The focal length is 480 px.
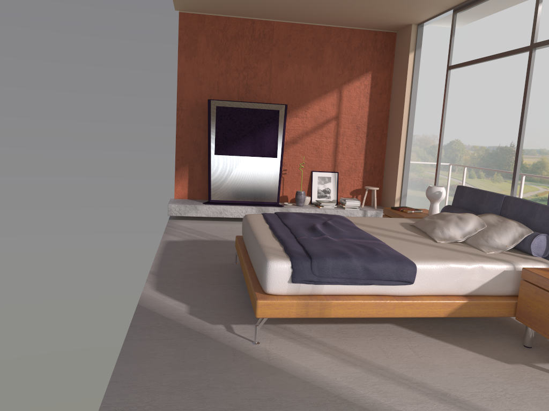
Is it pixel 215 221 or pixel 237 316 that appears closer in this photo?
pixel 237 316

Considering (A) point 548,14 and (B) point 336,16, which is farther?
(A) point 548,14

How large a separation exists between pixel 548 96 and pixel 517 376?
2156cm

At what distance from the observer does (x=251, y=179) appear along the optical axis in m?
7.31

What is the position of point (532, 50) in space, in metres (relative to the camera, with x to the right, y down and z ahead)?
(2.54, -1.53, 4.69)

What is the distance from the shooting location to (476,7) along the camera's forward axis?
614cm

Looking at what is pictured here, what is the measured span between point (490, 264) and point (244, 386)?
1992mm

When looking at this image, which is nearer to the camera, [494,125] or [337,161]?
[337,161]

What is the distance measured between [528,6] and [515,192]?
66.1 feet

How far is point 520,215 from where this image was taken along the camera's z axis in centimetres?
412

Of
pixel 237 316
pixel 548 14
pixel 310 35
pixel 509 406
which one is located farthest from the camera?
pixel 548 14

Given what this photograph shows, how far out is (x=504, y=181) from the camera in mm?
22079

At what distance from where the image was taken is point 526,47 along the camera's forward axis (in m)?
4.82

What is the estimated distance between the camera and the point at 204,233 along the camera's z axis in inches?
255

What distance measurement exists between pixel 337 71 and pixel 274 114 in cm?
136

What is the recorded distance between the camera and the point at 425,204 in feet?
78.9

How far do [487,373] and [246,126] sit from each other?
5.12 metres

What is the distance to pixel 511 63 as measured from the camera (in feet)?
70.4

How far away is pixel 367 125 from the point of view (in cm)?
793

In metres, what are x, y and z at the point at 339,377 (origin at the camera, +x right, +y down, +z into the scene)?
(0.38, 1.02, 2.81)

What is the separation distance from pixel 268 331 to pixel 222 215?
3962 mm

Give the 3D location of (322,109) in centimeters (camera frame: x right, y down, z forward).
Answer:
(78, -157, 778)

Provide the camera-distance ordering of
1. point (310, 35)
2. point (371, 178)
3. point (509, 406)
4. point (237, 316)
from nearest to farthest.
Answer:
1. point (509, 406)
2. point (237, 316)
3. point (310, 35)
4. point (371, 178)
